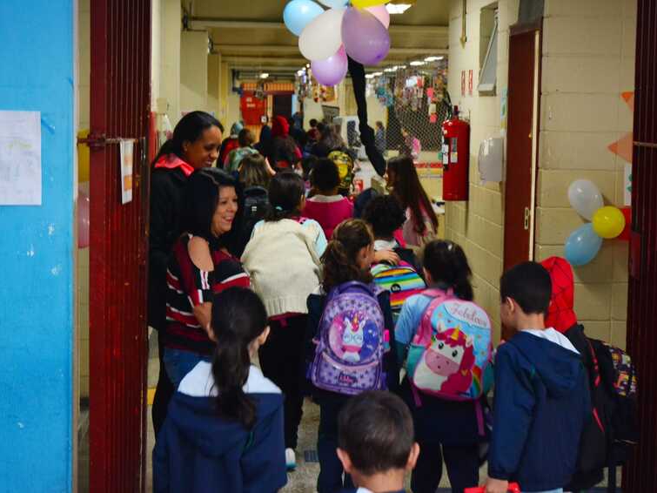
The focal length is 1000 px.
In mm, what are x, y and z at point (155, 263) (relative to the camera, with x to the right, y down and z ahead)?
(-756, 74, 4385)

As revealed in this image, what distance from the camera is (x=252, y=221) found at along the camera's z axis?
651 cm

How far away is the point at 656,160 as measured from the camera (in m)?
3.81

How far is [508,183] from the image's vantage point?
24.2 feet

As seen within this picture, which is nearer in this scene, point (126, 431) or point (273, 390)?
point (273, 390)

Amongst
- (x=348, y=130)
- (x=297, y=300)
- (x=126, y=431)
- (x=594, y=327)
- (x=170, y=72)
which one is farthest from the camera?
(x=348, y=130)

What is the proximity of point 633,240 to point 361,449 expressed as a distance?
2002 millimetres

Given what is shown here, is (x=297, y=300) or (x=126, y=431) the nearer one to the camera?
(x=126, y=431)

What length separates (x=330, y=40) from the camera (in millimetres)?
6520

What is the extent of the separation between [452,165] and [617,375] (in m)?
5.10

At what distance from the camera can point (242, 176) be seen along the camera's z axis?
774cm

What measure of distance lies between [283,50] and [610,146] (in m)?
17.3

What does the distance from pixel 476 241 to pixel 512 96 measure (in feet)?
5.62

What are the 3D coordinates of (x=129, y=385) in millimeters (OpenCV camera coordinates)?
(-813, 567, 4100)

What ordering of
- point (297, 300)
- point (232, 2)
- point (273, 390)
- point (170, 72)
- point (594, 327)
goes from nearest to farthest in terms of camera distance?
point (273, 390)
point (297, 300)
point (594, 327)
point (170, 72)
point (232, 2)

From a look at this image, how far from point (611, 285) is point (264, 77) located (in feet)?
122

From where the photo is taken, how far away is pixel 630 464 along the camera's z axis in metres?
4.07

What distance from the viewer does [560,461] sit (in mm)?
3511

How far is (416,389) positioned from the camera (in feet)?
13.9

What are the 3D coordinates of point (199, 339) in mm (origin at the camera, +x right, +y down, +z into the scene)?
(-526, 378, 4097)

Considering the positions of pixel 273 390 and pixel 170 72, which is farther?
pixel 170 72

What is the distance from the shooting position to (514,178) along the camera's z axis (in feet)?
23.8

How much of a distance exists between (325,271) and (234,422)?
152 centimetres
